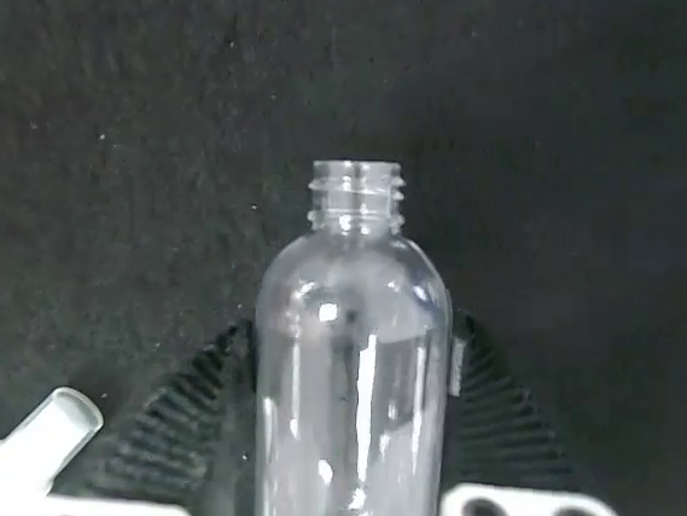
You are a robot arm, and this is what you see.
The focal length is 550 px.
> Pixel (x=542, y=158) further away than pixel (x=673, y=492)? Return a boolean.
false
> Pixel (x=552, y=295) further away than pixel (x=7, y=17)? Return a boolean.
true
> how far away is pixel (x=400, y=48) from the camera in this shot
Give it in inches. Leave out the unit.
5.9
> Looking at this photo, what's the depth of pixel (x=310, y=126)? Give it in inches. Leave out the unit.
6.1
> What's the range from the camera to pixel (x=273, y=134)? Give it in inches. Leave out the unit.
6.1
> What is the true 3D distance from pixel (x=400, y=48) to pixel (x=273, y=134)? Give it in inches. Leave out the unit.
1.6
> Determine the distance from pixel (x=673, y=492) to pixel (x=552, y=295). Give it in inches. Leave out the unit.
3.4
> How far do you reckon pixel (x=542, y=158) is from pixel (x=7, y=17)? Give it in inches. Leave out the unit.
6.0
